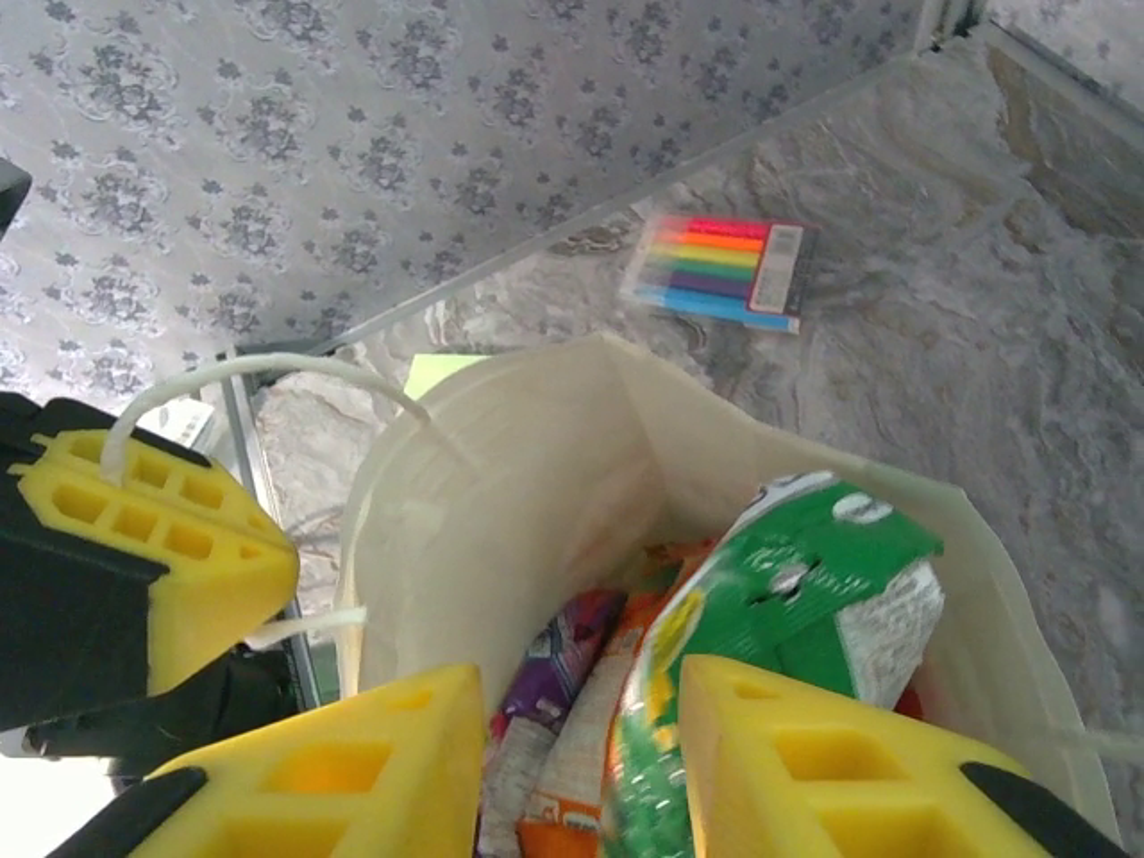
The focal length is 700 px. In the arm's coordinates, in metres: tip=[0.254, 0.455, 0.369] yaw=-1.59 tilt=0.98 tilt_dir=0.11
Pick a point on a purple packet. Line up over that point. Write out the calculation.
Purple packet: at (563, 653)
Spot straight below the gripper: (703, 799)
Offset right in the image: about -0.052 m
Offset up in the image: about 0.056 m
Image right, in the arm's axes = (cos(yaw), sin(yaw)) = (cos(-1.59), sin(-1.59)) = (-0.019, -1.000)
Image up, in the arm's axes = (-sin(yaw), cos(yaw)) = (1.000, -0.019)
Move = offset right * image right + offset up * image up = -0.052 * (-0.019, -1.000) + 0.056 * (1.000, -0.019) = (0.057, 0.051) m
Goal = tip + move = (0.254, 0.455) + (0.057, 0.051) = (0.311, 0.506) m
Length of the move = sqrt(0.057^2 + 0.051^2) = 0.076 m
Lined up before moving (within 0.02 m)? 0.076 >= 0.02, so no
